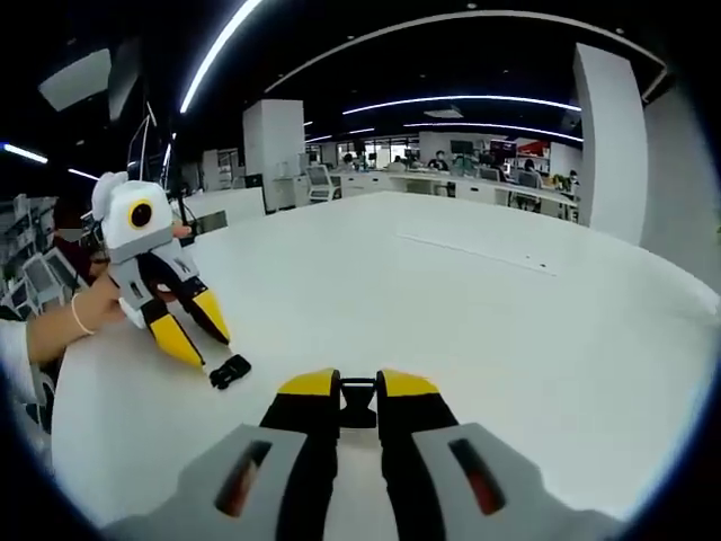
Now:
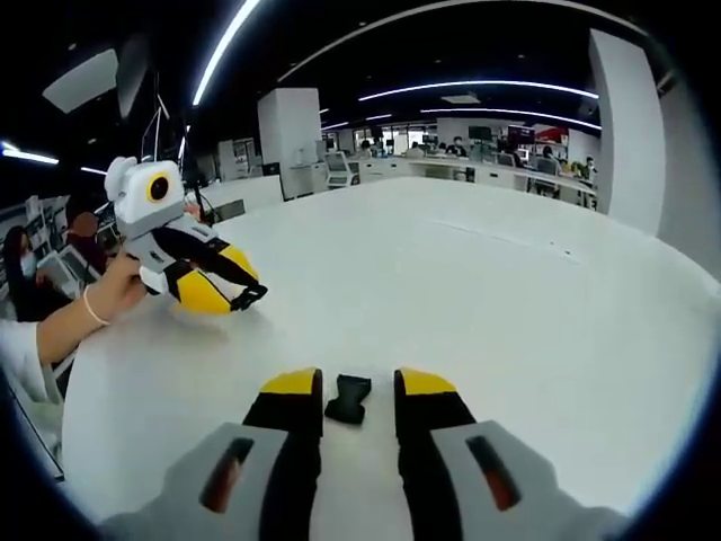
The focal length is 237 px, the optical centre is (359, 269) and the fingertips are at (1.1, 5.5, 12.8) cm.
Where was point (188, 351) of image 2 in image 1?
[171, 367]
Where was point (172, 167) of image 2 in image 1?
[156, 191]
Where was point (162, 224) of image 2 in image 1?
[146, 250]
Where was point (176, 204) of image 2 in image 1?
[159, 231]
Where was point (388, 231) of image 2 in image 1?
[366, 247]
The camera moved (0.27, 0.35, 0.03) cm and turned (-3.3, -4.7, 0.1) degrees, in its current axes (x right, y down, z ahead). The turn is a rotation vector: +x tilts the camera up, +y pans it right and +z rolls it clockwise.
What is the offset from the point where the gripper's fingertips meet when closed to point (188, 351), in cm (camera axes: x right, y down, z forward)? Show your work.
Same point in image 1: (171, 367)
Lens distortion: too large to triangulate
Estimated depth ≈ 15.2 cm
Right of the camera ≈ -14.4 cm
Down from the camera ≈ 6.9 cm
Offset = (right, down, depth) − fingertips = (-14.4, 6.9, 15.2) − (1.1, 5.5, 12.8) = (-15.5, 1.4, 2.4) cm
Would the fingertips close on that exact spot? no
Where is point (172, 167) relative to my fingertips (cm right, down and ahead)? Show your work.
Same point in image 1: (156, 191)
Lens distortion: too large to triangulate
Estimated depth ≈ 16.0 cm
Right of the camera ≈ -18.2 cm
Down from the camera ≈ -9.9 cm
Offset = (right, down, depth) − fingertips = (-18.2, -9.9, 16.0) − (1.1, 5.5, 12.8) = (-19.3, -15.4, 3.2) cm
Would the fingertips close on that exact spot? no
